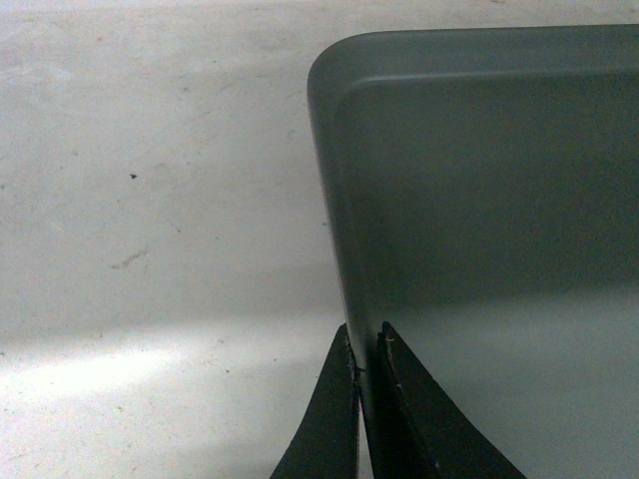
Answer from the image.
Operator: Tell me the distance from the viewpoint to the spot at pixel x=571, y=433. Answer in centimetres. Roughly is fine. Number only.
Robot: 10
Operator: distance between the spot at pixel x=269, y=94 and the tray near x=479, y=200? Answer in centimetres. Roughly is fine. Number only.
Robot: 13
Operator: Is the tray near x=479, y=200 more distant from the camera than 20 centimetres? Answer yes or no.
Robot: No.
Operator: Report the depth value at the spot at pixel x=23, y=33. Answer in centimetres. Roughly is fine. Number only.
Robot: 24
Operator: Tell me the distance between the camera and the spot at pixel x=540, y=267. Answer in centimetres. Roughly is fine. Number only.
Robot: 12
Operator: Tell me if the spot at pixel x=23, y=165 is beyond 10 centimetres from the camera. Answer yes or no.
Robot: Yes.
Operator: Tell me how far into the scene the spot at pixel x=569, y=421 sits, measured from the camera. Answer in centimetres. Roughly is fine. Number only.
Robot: 10
